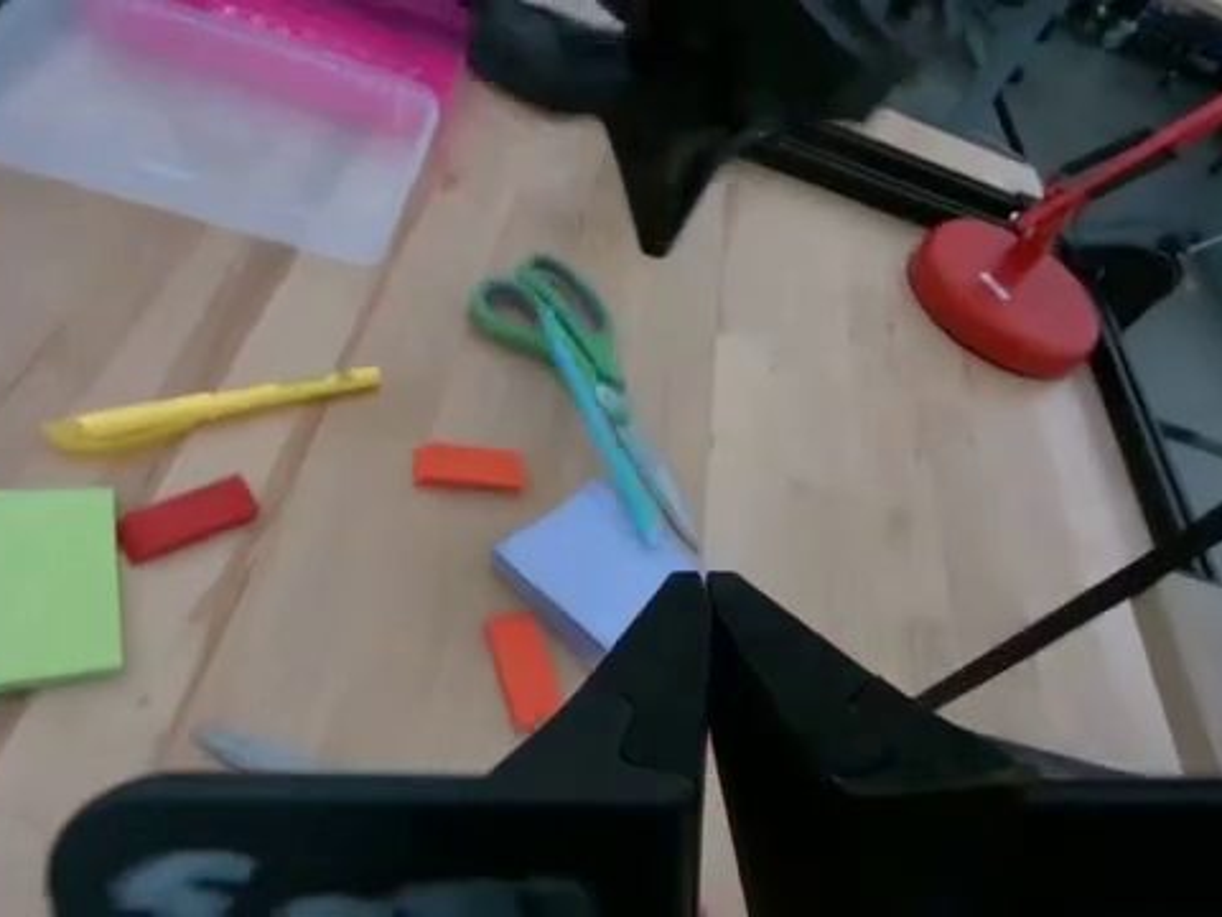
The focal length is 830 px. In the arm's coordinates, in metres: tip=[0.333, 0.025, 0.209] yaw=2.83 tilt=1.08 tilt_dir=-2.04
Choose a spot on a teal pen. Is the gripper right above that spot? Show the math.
Teal pen: pixel (625, 475)
Where the gripper would land: below the picture
Gap right in the picture ≈ 0.054 m
Gap up in the picture ≈ 0.197 m
Picture right, in the arm's axes = (cos(yaw), sin(yaw)) = (cos(2.83), sin(2.83)) = (-0.952, 0.307)
Picture up, in the arm's axes = (-sin(yaw), cos(yaw)) = (-0.307, -0.952)
Move = gap right · picture right + gap up · picture up = 0.054 · (-0.952, 0.307) + 0.197 · (-0.307, -0.952) = (-0.112, -0.171) m
New position = tip + move = (0.333, 0.025) + (-0.112, -0.171) = (0.221, -0.146) m
Distance to move = √((-0.112)² + (-0.171)²) = 0.204 m
Lined up (within 0.02 m)? 0.204 ≥ 0.02, so no
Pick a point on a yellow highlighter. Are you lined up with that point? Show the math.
Yellow highlighter: pixel (154, 421)
Where the gripper would land: below the picture
Gap right in the picture ≈ -0.150 m
Gap up in the picture ≈ 0.171 m
Picture right, in the arm's axes = (cos(yaw), sin(yaw)) = (cos(2.83), sin(2.83)) = (-0.952, 0.307)
Picture up, in the arm's axes = (-sin(yaw), cos(yaw)) = (-0.307, -0.952)
Move = gap right · picture right + gap up · picture up = -0.150 · (-0.952, 0.307) + 0.171 · (-0.307, -0.952) = (0.090, -0.209) m
New position = tip + move = (0.333, 0.025) + (0.090, -0.209) = (0.423, -0.184) m
Distance to move = √(0.090² + (-0.209)²) = 0.228 m
Lined up (within 0.02 m)? 0.228 ≥ 0.02, so no
